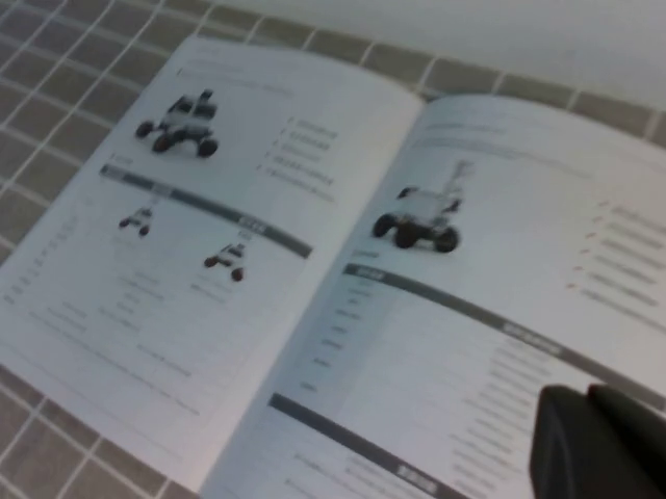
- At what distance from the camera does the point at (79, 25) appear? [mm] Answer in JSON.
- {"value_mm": 488}
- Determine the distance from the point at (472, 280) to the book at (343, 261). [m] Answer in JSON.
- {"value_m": 0.074}
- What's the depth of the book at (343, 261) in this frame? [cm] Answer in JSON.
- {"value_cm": 36.9}
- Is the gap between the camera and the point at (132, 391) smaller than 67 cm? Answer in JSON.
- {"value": true}
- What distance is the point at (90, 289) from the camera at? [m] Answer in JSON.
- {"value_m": 0.391}
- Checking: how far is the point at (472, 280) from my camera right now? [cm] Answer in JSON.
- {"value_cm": 34.7}
